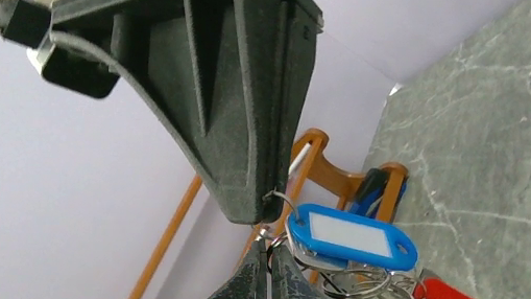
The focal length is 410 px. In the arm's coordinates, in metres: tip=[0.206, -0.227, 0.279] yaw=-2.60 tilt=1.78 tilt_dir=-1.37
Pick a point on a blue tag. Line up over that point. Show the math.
Blue tag: pixel (329, 231)
Spot straight below the gripper: below the picture
Offset right in the picture ≈ 0.019 m
Offset up in the picture ≈ -0.005 m, after correcting for the viewing angle (in raw pixels, the point is above the landing spot)
Picture right, in the arm's axes = (cos(yaw), sin(yaw)) = (cos(-2.60), sin(-2.60)) = (-0.857, -0.516)
Picture up, in the arm's axes = (-sin(yaw), cos(yaw)) = (0.516, -0.857)
Move = offset right × picture right + offset up × picture up = 0.019 × (-0.857, -0.516) + (-0.005) × (0.516, -0.857) = (-0.019, -0.006) m
Goal = tip + move = (0.206, -0.227) + (-0.019, -0.006) = (0.187, -0.233) m
Distance to move = √((-0.019)² + (-0.006)²) = 0.01992 m
Lined up to begin with (within 0.02 m)? 0.01992 < 0.02, so yes
